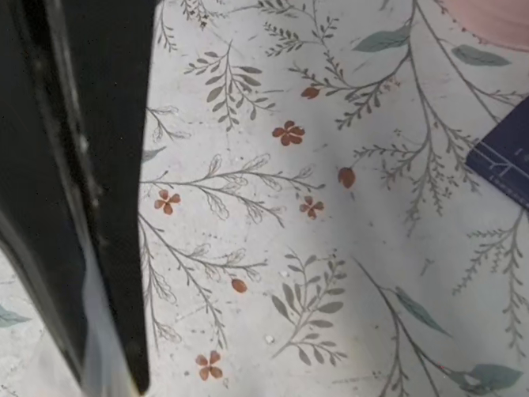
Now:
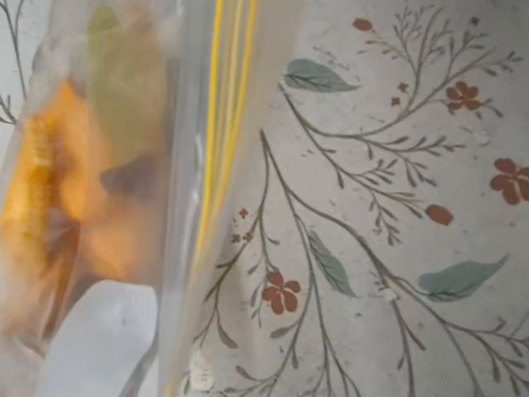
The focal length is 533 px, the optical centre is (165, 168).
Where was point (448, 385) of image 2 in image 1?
out of view
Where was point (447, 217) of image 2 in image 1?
out of view
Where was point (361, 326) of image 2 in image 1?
out of view
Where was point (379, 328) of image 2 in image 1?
out of view
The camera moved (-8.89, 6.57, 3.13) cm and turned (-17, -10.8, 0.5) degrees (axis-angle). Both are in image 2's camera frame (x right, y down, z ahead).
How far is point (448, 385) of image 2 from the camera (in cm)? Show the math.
Same point in image 1: out of view, so can't triangulate
Depth ≈ 18.4 cm
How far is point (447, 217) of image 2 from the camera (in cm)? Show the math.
Same point in image 1: out of view, so can't triangulate
Depth ≈ 19.8 cm
